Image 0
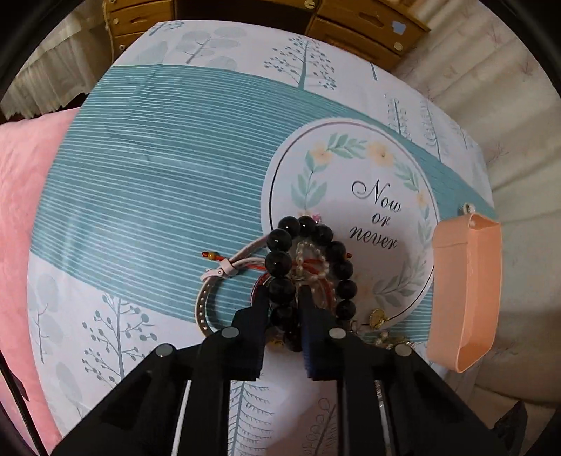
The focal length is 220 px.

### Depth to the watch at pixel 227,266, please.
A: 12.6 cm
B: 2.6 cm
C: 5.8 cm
A

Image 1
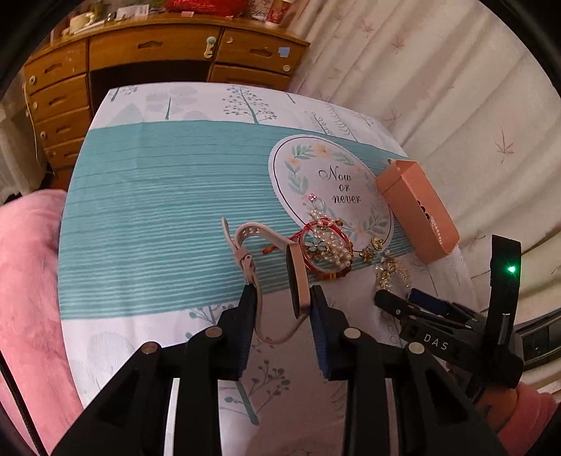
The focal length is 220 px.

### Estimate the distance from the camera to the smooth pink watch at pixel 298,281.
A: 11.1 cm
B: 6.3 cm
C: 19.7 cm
A

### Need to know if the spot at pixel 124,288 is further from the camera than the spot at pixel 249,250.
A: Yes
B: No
B

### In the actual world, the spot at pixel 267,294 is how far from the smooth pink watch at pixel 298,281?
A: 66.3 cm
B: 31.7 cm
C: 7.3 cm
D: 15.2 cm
C

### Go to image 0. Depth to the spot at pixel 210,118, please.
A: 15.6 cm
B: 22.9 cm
A

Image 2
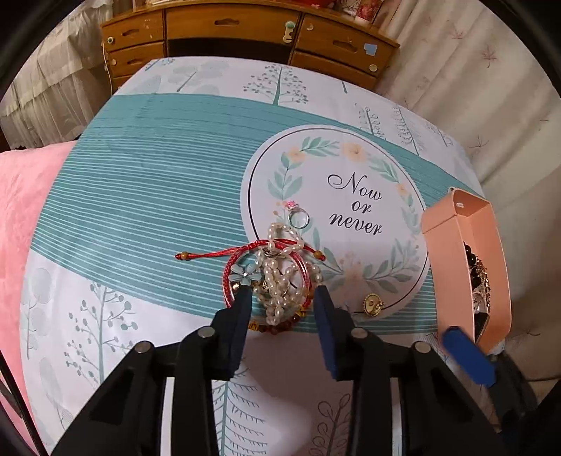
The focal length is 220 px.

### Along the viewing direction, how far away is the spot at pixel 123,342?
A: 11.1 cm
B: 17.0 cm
A

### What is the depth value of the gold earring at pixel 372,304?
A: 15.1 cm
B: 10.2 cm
A

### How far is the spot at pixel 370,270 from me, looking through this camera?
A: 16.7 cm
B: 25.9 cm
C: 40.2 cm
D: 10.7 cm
A

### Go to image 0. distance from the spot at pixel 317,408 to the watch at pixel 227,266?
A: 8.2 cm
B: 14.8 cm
B

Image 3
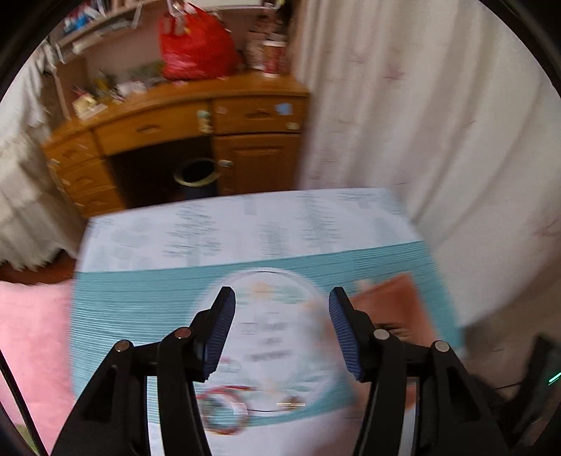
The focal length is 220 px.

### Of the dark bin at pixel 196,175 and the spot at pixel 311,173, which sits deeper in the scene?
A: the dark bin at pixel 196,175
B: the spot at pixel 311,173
A

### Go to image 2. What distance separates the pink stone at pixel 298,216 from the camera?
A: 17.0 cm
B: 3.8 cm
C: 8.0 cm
A

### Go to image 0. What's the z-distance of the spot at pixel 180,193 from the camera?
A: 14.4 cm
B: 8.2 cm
A

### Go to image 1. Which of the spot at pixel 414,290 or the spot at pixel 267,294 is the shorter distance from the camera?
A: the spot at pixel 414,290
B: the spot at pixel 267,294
B

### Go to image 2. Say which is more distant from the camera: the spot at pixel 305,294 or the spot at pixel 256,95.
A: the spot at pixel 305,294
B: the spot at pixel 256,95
B

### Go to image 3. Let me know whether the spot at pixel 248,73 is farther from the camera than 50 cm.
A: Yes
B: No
A

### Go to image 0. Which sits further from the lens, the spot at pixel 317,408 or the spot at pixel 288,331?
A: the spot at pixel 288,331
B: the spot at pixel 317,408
B

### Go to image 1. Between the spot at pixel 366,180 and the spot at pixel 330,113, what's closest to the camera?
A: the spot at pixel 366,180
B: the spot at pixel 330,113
A

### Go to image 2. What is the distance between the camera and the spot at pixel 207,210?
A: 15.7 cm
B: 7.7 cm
A

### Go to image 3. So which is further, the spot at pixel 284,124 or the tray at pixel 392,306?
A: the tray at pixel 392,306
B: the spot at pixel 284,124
B

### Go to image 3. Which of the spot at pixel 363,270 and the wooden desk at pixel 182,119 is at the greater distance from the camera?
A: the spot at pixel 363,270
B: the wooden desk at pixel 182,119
B

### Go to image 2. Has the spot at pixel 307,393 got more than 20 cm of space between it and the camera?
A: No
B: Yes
A

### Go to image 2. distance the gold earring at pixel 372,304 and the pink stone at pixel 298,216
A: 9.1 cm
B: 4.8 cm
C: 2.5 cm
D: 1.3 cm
A

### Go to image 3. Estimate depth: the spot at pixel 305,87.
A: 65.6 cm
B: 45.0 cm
A

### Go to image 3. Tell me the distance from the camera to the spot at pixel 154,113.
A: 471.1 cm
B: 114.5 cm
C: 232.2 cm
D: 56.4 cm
D

